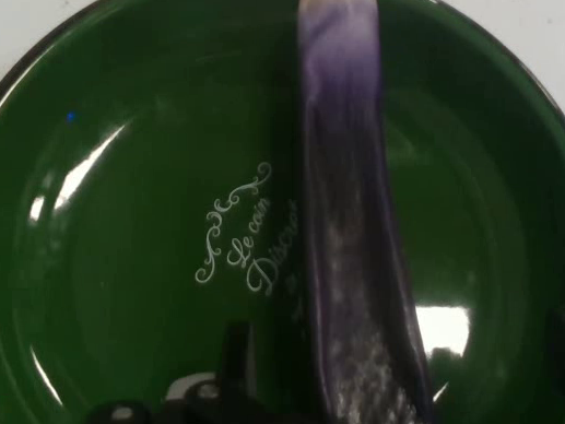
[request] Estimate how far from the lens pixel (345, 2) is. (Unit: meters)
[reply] 0.233
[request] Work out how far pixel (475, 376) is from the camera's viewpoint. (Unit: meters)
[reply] 0.236
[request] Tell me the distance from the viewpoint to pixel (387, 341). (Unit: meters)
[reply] 0.205
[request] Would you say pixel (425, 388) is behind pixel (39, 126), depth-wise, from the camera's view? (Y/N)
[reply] N.
